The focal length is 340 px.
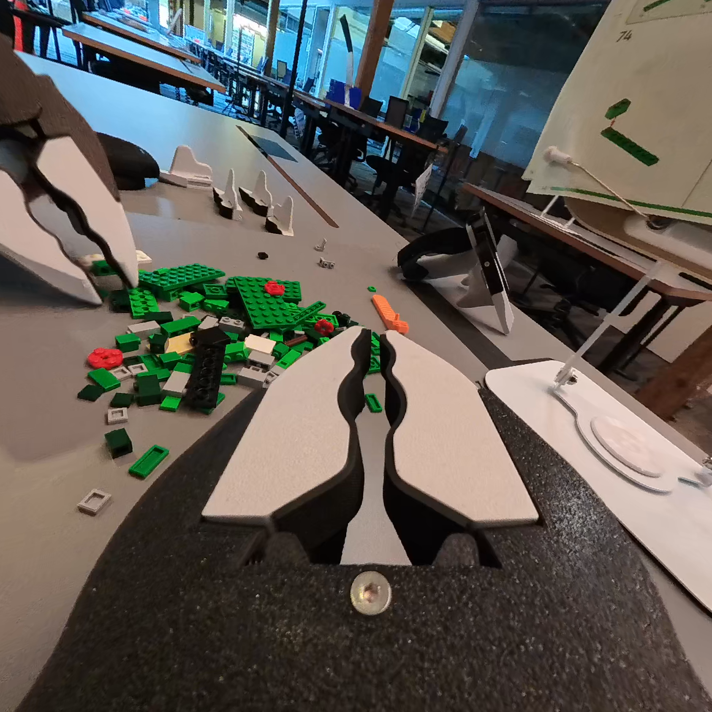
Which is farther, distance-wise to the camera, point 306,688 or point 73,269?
point 73,269

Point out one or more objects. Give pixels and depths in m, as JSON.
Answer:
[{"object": "instruction booklet", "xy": [671, 84], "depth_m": 0.195}, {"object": "white stand", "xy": [627, 457], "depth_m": 0.261}]

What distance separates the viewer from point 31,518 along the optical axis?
0.454 feet

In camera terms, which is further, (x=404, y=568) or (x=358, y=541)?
(x=358, y=541)

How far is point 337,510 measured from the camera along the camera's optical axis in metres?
0.071

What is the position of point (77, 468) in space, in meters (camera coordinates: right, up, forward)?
(-0.121, -0.050, 0.157)

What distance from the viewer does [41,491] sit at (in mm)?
146

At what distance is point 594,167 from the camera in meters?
0.221

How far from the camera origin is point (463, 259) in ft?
1.398

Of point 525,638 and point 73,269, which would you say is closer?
point 525,638

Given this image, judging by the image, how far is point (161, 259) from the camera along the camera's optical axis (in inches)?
12.31

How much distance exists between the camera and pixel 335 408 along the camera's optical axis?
88mm

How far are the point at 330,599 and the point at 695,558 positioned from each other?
0.294 metres

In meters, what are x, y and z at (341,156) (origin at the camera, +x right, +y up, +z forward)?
(-0.130, 2.190, 3.767)

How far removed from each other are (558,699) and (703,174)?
266mm

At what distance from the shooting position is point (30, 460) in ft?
0.506

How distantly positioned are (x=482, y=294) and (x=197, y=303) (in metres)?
0.312

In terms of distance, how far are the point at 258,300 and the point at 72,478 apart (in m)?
0.159
